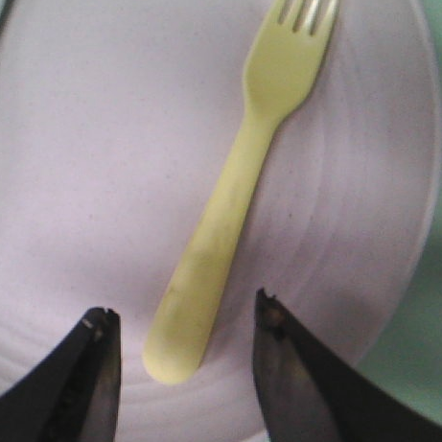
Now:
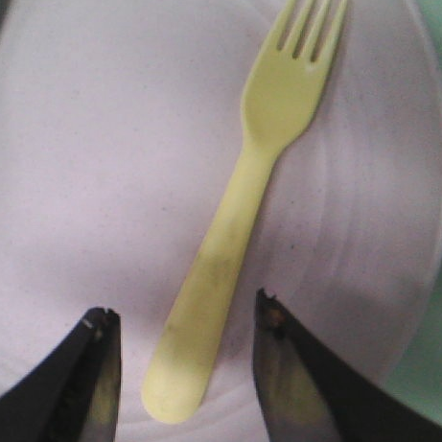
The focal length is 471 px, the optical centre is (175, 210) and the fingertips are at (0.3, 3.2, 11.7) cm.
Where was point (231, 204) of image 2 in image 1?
[232, 172]
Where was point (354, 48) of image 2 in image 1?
[351, 23]
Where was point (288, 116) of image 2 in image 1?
[287, 86]
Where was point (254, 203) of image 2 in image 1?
[254, 171]
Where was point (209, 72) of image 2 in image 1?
[213, 44]
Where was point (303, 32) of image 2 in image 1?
[302, 7]
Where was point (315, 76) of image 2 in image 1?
[314, 48]
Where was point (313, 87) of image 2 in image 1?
[311, 58]
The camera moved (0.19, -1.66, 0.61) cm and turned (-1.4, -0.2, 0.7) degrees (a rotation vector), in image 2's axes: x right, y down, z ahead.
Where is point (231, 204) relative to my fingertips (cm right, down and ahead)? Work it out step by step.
Same point in image 1: (232, 172)
Lens distortion: small
Corrected for the turn = (232, 172) rotated by (1.4, 0.2, -0.7) degrees = (233, 160)
Parallax in y = 160 - 204 = -44 px
Pixels from centre = 160 - 210 = -50 px
Depth = (focal length * move down - pixels from centre * move ahead) / parallax = (471 * (-1.66) - (-50) * 0.61) / (-44) = (-781.86 - (-30.5)) / (-44) = -751.36 / (-44) = 17.1 cm
Right of the camera = (x - centre x) * depth / focal length = (231 - 175) * 17.1 / 471 = 2.0 cm
Down from the camera = (y - centre y) * depth / focal length = (204 - 210) * 17.1 / 471 = -0.2 cm
From the fingertips = (right, down, depth) - fingertips = (2.0, -0.2, 17.1) - (0.3, 3.2, 11.7) = (1.7, -3.4, 5.4) cm
Is that point where the fingertips would close? no
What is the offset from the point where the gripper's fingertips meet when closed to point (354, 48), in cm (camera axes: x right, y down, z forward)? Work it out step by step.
Same point in image 1: (351, 23)
Lens distortion: small
Corrected for the turn = (351, 23) rotated by (1.4, 0.2, -0.7) degrees = (352, 7)
Parallax in y = 7 - 48 = -41 px
Pixels from centre = 7 - 210 = -203 px
Depth = (focal length * move down - pixels from centre * move ahead) / parallax = (471 * (-1.66) - (-203) * 0.61) / (-41) = (-781.86 - (-123.83)) / (-41) = -658.03 / (-41) = 16.0 cm
Right of the camera = (x - centre x) * depth / focal length = (354 - 175) * 16.0 / 471 = 6.1 cm
Down from the camera = (y - centre y) * depth / focal length = (48 - 210) * 16.0 / 471 = -5.5 cm
From the fingertips = (right, down, depth) - fingertips = (6.1, -5.5, 16.0) - (0.3, 3.2, 11.7) = (5.8, -8.7, 4.3) cm
Is that point where the fingertips would close? no
